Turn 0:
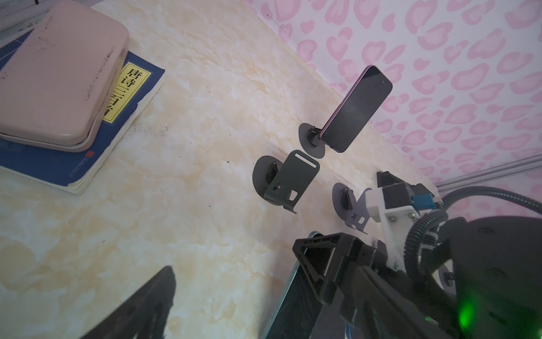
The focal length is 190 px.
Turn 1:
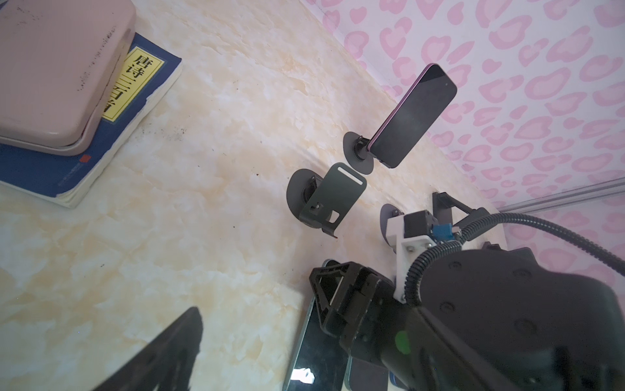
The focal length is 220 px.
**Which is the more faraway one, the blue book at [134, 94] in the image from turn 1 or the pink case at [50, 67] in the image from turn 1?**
The blue book.

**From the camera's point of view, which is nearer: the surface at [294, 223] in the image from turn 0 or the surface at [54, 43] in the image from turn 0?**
The surface at [54, 43] in the image from turn 0.

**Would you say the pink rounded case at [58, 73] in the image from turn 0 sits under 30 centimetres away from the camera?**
Yes.

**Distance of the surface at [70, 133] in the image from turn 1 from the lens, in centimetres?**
16.6 centimetres.

